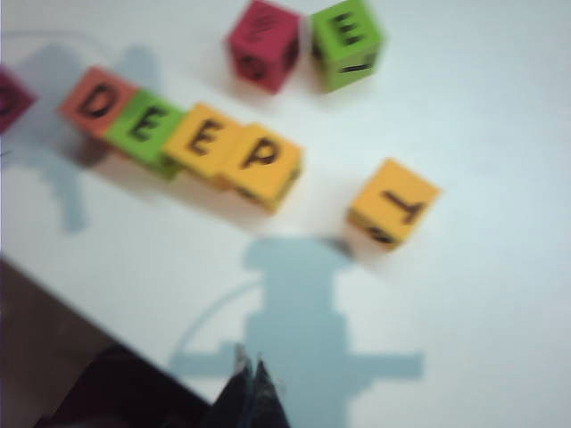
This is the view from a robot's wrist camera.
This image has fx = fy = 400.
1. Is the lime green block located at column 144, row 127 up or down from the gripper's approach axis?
down
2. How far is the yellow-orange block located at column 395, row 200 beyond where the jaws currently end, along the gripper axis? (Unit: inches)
roughly 8.2 in
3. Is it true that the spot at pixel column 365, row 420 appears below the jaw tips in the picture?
yes
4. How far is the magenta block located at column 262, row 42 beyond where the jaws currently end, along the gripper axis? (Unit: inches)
roughly 12.3 in
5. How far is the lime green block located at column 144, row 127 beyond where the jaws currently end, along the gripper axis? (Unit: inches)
roughly 10.2 in
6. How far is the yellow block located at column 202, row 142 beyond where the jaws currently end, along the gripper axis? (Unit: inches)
roughly 9.7 in
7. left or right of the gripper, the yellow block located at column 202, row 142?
left
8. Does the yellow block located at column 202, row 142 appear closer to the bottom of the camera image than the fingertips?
no
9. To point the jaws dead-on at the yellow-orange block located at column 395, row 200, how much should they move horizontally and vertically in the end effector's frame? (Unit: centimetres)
right 8.5 cm; down 7.2 cm
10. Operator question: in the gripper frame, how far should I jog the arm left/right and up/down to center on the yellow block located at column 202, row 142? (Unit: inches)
left 2.7 in; down 1.6 in
